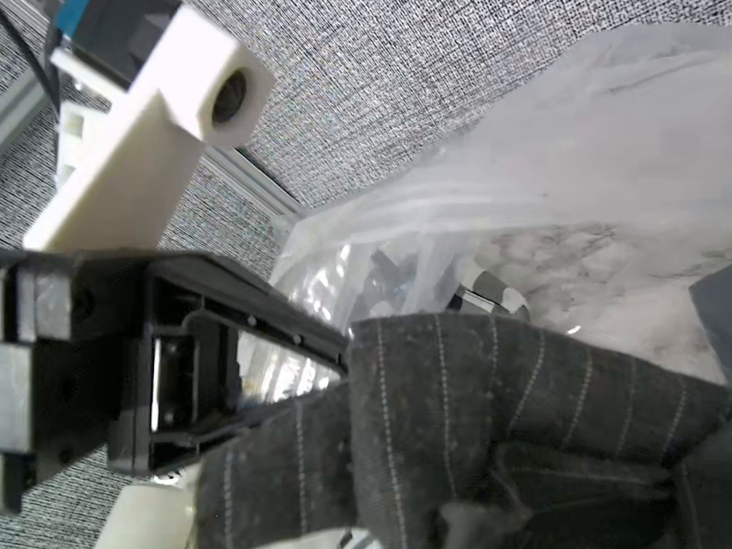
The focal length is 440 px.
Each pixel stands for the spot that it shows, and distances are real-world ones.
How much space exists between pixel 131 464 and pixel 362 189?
61.9cm

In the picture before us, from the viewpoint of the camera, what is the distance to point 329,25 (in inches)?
21.50

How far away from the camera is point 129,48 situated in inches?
5.59

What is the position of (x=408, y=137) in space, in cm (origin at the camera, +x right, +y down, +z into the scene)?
(6.2, -17.2, 61.1)

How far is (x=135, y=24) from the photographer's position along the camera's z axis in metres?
0.141

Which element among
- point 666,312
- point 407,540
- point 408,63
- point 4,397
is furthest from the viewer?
point 408,63

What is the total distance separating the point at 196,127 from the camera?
5.47 inches

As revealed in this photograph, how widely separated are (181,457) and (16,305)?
59 mm

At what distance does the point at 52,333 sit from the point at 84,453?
0.036 meters

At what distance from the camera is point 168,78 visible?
0.137 metres

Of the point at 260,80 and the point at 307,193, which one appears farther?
the point at 307,193

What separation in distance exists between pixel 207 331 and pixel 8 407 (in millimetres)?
50

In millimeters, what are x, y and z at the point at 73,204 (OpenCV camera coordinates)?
(-84, -18, 145)

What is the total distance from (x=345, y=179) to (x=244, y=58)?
616 millimetres

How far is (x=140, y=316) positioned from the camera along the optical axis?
5.78 inches

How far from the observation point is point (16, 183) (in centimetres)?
67.7

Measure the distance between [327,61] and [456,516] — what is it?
0.593m

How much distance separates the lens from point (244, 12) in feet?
1.936

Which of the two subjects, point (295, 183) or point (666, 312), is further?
point (295, 183)

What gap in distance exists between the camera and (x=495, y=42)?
45.6 cm

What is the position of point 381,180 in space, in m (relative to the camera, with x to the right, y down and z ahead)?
(0.029, -0.135, 0.703)

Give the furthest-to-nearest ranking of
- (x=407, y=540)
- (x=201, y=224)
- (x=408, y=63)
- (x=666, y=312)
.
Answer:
(x=201, y=224) → (x=408, y=63) → (x=666, y=312) → (x=407, y=540)

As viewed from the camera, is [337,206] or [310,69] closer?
[310,69]
